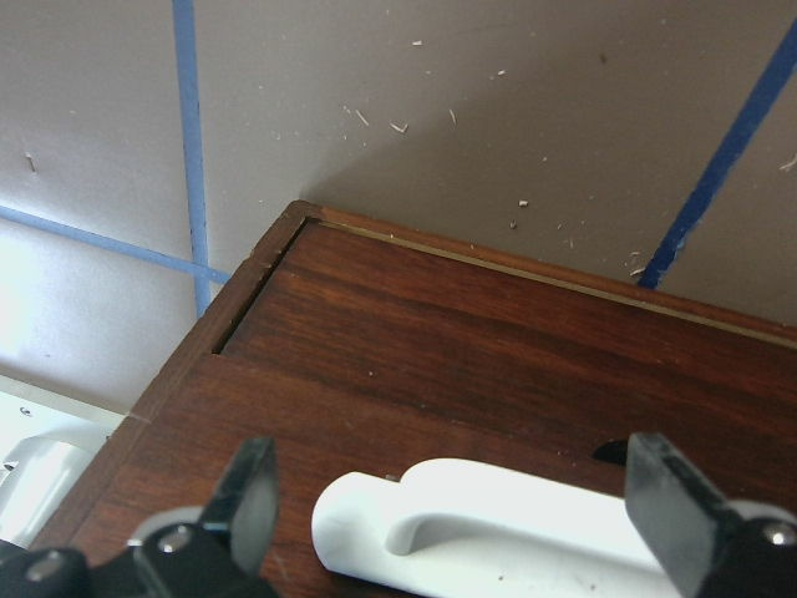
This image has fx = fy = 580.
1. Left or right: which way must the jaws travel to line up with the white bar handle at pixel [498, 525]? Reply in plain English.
The side of the gripper that the white bar handle at pixel [498, 525] is on is the right.
